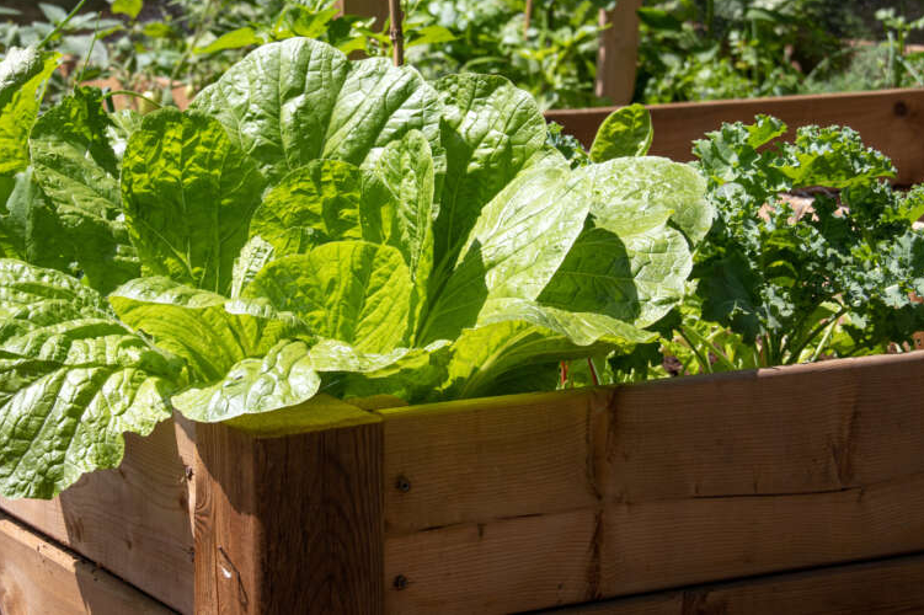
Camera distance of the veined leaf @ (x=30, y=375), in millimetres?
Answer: About 1380 millimetres.
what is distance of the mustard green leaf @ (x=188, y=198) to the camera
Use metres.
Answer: About 1.459 metres.
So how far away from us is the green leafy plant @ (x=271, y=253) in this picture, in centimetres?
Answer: About 139.1 centimetres.
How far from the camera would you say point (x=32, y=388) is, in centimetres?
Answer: About 137.1 centimetres.
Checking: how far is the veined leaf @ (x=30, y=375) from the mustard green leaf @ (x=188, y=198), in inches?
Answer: About 7.6 inches.
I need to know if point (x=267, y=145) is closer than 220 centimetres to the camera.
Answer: Yes.
